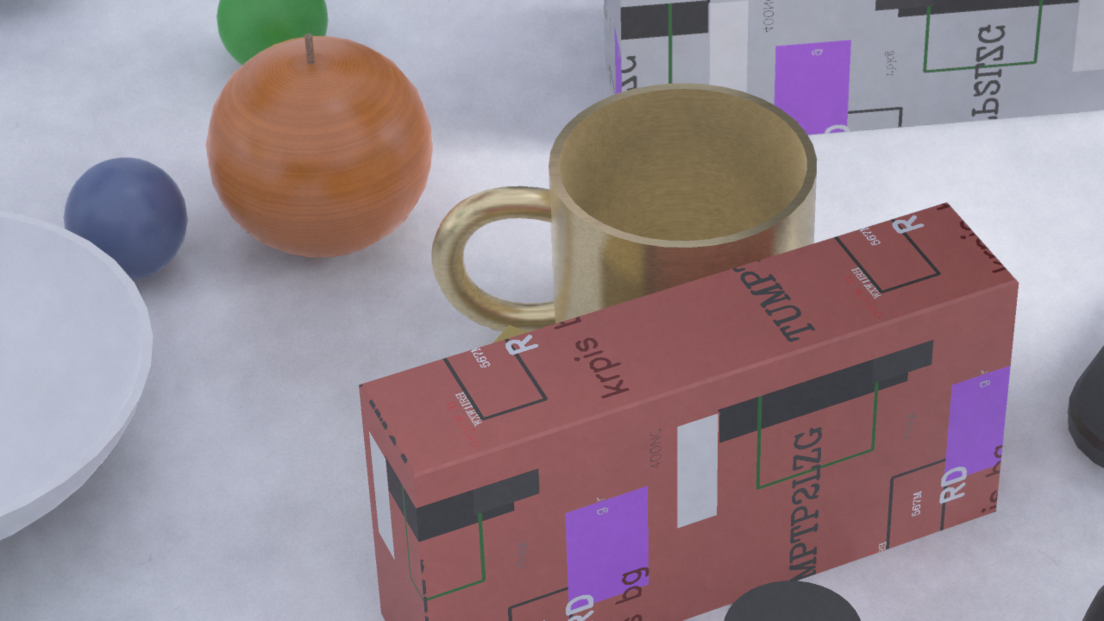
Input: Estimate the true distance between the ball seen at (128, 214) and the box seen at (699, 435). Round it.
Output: 9 in.
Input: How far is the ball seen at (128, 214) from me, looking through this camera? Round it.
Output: 36 in.
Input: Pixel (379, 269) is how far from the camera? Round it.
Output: 37 in.
